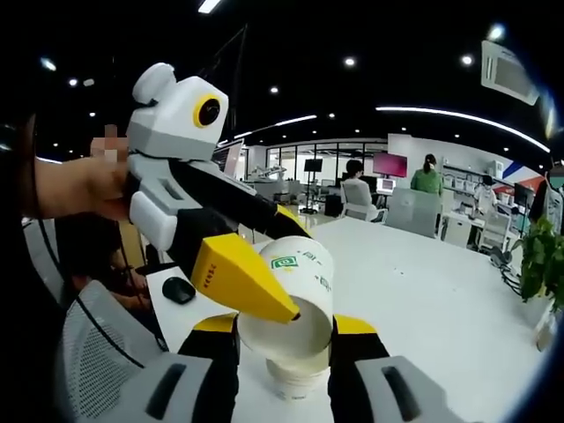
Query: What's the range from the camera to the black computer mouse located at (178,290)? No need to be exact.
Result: I'd say 36 cm.
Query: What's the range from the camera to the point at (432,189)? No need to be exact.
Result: I'd say 171 cm.
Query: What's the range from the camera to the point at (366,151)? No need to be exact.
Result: I'd say 493 cm.
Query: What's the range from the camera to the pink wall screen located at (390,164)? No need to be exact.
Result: I'd say 255 cm.
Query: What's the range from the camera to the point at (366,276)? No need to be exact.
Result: I'd say 49 cm.
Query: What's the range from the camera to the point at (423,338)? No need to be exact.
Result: I'd say 24 cm.
